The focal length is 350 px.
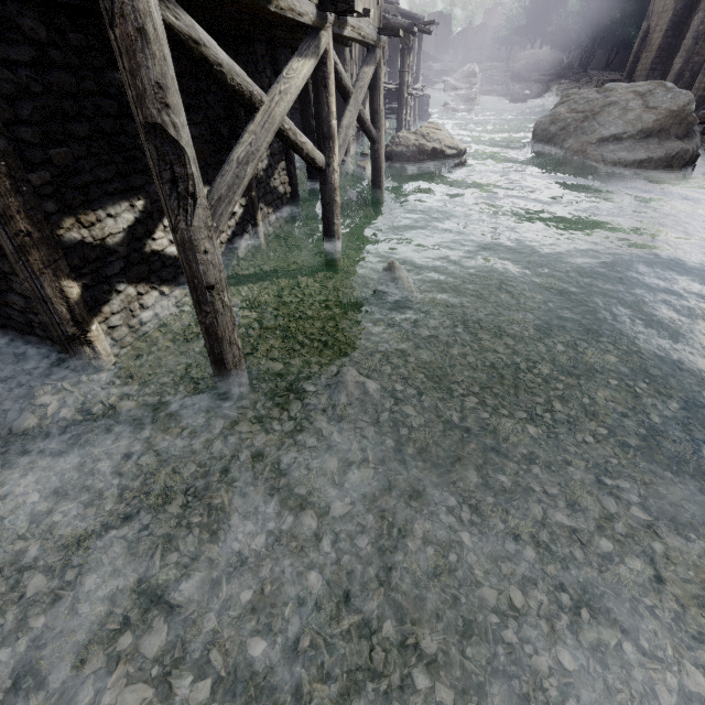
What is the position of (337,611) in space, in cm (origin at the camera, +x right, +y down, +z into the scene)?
(-14, 237, 322)

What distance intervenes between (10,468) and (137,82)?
4369 mm

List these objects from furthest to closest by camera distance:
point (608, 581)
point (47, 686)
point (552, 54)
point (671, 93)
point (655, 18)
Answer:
point (552, 54), point (655, 18), point (671, 93), point (608, 581), point (47, 686)

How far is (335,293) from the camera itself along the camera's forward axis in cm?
773

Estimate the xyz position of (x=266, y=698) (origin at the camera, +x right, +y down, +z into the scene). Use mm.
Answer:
(-675, 2705, 2752)

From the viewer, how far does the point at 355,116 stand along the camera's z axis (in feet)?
27.3

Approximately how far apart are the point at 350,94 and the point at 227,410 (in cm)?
794

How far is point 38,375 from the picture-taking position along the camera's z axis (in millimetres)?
5195

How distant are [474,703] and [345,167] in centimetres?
1608

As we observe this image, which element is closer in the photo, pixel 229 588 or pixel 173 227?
pixel 229 588

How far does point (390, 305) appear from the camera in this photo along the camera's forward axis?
7.47 m

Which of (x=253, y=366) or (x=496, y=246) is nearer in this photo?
(x=253, y=366)

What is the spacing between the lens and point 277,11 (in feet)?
15.2

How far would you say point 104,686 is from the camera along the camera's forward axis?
8.98 feet

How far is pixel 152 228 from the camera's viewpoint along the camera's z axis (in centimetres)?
595

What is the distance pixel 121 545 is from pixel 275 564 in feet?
5.15

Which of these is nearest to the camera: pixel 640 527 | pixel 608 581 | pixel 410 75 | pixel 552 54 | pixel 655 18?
pixel 608 581

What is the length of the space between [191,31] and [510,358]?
20.1 feet

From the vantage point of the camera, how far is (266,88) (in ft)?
28.1

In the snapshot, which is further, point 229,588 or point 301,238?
point 301,238

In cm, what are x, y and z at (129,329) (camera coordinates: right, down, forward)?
(-369, -37, 582)

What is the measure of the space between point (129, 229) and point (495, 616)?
6861mm

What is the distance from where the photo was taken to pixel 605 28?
137 feet
